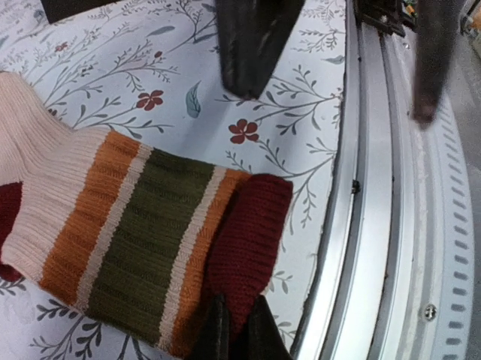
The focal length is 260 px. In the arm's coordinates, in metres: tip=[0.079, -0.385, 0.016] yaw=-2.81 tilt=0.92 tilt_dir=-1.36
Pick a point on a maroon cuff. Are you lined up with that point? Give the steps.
Maroon cuff: pixel (248, 240)
Where the gripper would land if lowered vertically: (239, 306)
Error right in the image ≈ 0.001 m
Error up in the image ≈ 0.025 m
Image right, in the arm's axes = (cos(yaw), sin(yaw)) = (cos(-2.81), sin(-2.81)) = (-0.946, -0.326)
Image up, in the arm's axes = (-sin(yaw), cos(yaw)) = (0.326, -0.946)
Move = error right × image right + error up × image up = 0.001 × (-0.946, -0.326) + 0.025 × (0.326, -0.946) = (0.007, -0.024) m
New position = tip + move = (0.079, -0.385) + (0.007, -0.024) = (0.086, -0.409) m
Distance to move = √(0.007² + (-0.024)²) = 0.025 m
Lined up (within 0.02 m)? 0.025 ≥ 0.02, so no
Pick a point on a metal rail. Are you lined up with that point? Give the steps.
Metal rail: pixel (376, 187)
Where the gripper would land if lowered vertically: (239, 306)
Error right in the image ≈ 0.086 m
Error up in the image ≈ 0.062 m
Image right, in the arm's axes = (cos(yaw), sin(yaw)) = (cos(-2.81), sin(-2.81)) = (-0.946, -0.326)
Image up, in the arm's axes = (-sin(yaw), cos(yaw)) = (0.326, -0.946)
Move = error right × image right + error up × image up = 0.086 × (-0.946, -0.326) + 0.062 × (0.326, -0.946) = (-0.061, -0.087) m
New position = tip + move = (0.079, -0.385) + (-0.061, -0.087) = (0.018, -0.472) m
Distance to move = √((-0.061)² + (-0.087)²) = 0.106 m
Lined up (within 0.02 m)? 0.106 ≥ 0.02, so no
